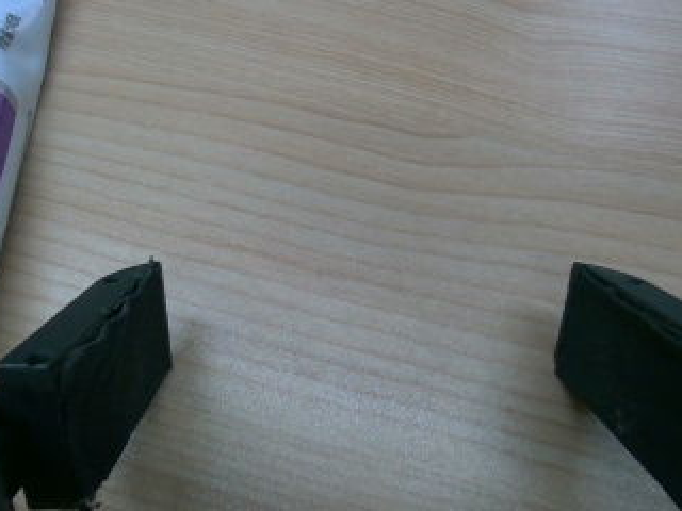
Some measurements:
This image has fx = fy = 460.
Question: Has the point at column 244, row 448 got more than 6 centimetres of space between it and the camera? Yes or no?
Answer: yes

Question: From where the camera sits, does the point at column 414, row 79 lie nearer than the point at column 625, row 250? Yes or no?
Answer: no

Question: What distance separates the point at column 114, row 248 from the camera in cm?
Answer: 11.3 centimetres

